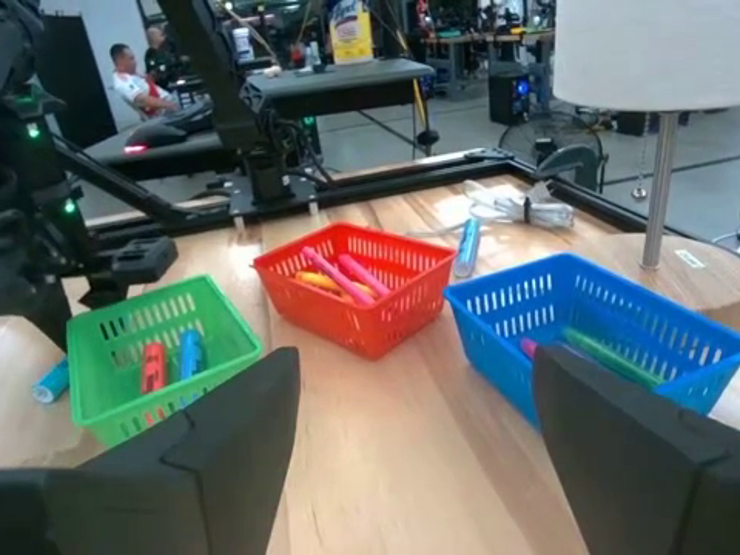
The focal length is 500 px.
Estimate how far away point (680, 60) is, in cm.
28.2
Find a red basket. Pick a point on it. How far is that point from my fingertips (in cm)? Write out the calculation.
Where the fingertips would meet: pixel (419, 366), depth ≈ 10.9 cm
Red basket: pixel (409, 262), depth ≈ 45.2 cm
Ahead = object depth − fingertip depth = 45.2 − 10.9 = 34.3 cm
Right of the fingertips ≈ 2.4 cm
Down from the fingertips ≈ -3.5 cm
Total distance = √(ahead² + right² + down²) = √(34.3² + 2.4² + (-3.5)²) = 34.6 cm
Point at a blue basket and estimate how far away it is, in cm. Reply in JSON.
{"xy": [555, 293], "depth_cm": 38.7}
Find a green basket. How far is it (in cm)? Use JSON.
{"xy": [110, 332], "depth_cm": 40.4}
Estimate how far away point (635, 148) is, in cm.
396.9
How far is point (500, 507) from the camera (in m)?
0.260
